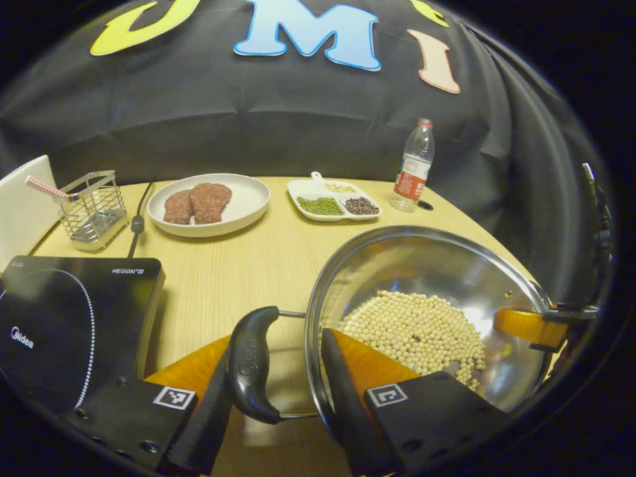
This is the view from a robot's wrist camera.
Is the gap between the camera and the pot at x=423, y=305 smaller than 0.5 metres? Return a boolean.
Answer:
True
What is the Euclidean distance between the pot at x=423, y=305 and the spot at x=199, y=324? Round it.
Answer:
0.24 metres.
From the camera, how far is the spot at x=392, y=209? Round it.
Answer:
0.45 metres.
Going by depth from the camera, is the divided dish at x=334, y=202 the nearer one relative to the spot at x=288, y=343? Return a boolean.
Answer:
False
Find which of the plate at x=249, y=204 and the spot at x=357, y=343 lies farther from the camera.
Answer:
The plate at x=249, y=204.
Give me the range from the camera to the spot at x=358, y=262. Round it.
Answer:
0.20 metres.
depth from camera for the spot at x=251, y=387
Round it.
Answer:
0.08 metres.
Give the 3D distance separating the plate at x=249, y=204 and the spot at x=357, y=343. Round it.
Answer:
0.32 metres.
